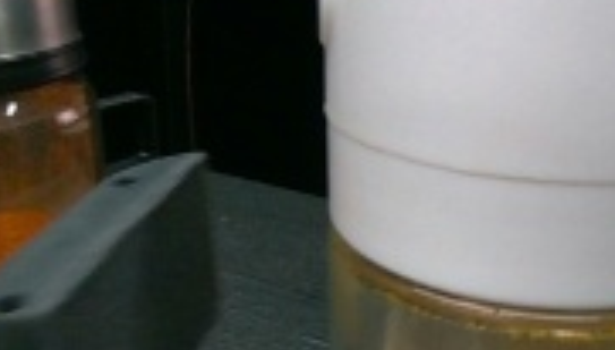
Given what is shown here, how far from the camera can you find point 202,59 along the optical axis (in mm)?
1290

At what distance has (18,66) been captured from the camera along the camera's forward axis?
148 mm

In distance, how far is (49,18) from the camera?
15.1 cm

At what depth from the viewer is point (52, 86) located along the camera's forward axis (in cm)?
15.5

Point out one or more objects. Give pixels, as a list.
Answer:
- bottle [569,175]

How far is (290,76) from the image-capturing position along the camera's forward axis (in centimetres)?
127.7

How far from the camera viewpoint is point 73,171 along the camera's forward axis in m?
0.161

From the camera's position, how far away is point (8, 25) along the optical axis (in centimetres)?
14.5
